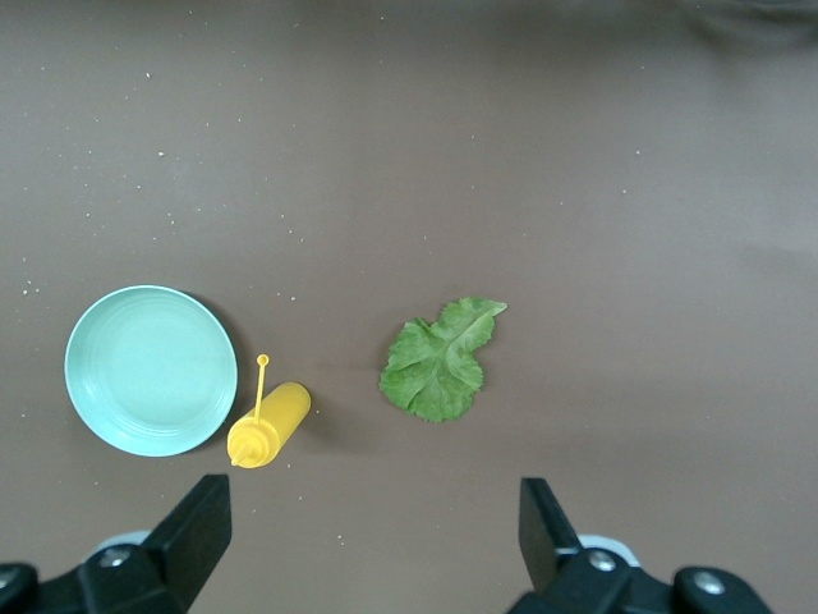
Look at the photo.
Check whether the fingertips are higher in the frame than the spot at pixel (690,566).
Yes.
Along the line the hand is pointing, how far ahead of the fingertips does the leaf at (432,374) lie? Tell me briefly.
That'd be 16.0 inches.
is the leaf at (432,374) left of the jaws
No.
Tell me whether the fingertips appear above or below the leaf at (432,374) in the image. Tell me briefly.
In the image, the fingertips are below the leaf at (432,374).
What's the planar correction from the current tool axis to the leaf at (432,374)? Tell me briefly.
Move the gripper 1.5 inches right and 2.5 inches down.
